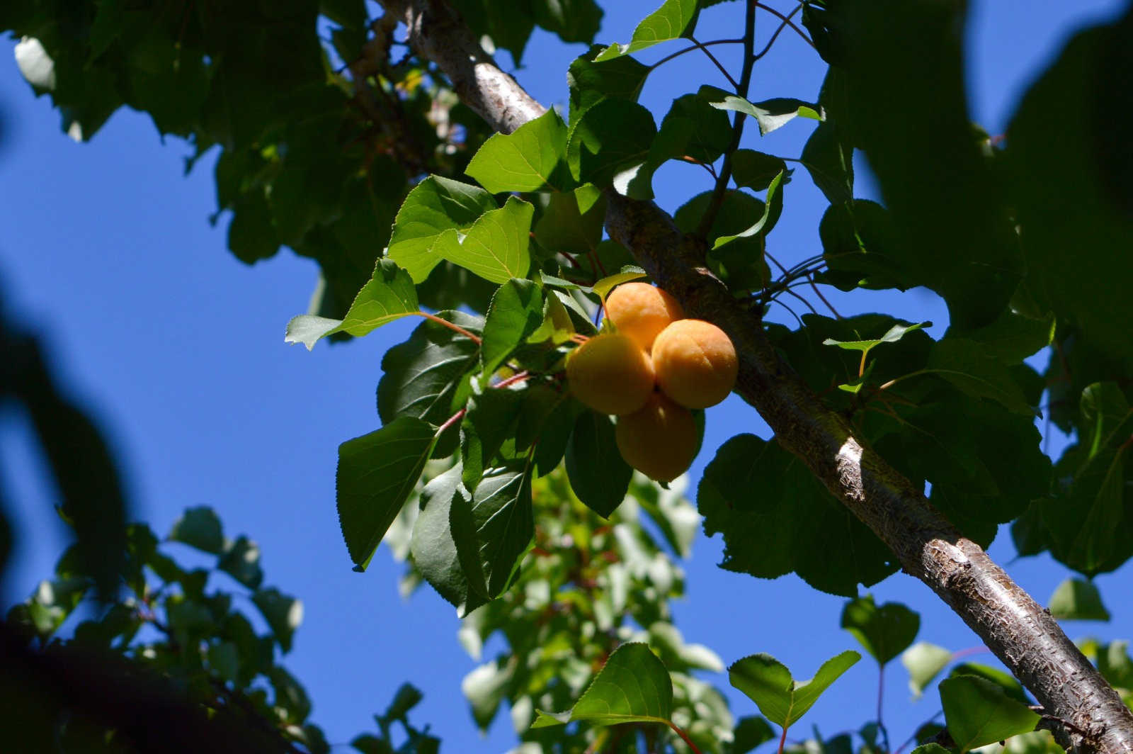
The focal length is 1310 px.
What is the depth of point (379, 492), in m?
0.64
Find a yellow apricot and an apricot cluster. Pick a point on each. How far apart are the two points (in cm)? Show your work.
Yellow apricot: pixel (611, 374), depth ≈ 61.0 cm
Apricot cluster: pixel (653, 378), depth ≈ 63.2 cm
Gap across the image ≈ 2.1 cm
Depth gap = 63.2 - 61.0 = 2.2 cm
Straight-line distance = √(gap across the image² + depth gap²) = √(2.1² + 2.2²) = 3.0 cm
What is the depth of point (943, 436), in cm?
64.5
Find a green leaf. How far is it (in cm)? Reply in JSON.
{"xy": [785, 521], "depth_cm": 72.7}
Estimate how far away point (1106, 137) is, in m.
0.31
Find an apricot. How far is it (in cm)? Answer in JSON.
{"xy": [695, 363], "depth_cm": 60.5}
